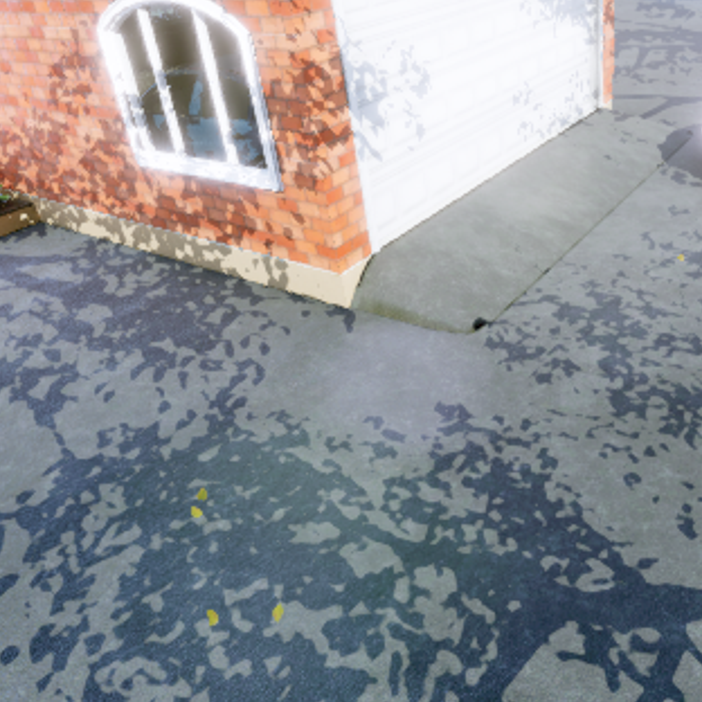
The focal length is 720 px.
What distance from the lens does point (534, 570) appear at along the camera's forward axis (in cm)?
382

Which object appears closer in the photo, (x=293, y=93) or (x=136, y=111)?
(x=293, y=93)

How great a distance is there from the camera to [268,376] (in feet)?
19.0

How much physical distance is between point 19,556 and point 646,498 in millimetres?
3608

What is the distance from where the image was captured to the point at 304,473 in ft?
15.7

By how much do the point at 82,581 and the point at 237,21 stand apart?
157 inches

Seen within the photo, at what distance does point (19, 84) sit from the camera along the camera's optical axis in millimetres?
8239

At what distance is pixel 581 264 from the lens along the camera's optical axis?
6451mm

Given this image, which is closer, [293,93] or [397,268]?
[293,93]

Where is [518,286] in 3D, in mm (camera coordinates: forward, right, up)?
(6249, 1511, 584)

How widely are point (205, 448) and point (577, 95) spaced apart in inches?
272

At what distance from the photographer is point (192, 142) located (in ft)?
25.8

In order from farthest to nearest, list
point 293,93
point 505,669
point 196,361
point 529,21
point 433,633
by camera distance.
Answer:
point 529,21
point 196,361
point 293,93
point 433,633
point 505,669

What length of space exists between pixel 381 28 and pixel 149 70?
11498 millimetres

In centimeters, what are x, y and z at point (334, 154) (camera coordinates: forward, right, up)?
(584, -12, 163)

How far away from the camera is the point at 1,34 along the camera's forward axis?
7.96 metres

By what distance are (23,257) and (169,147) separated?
2.03 m

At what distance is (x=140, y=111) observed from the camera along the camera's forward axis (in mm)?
7159

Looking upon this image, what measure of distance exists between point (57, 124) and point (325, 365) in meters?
4.54

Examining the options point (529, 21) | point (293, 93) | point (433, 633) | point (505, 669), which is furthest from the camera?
point (529, 21)

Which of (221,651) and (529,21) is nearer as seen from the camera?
(221,651)

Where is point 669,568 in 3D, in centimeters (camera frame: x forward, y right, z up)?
(364, 165, -111)

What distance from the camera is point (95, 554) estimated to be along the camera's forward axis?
4.58m
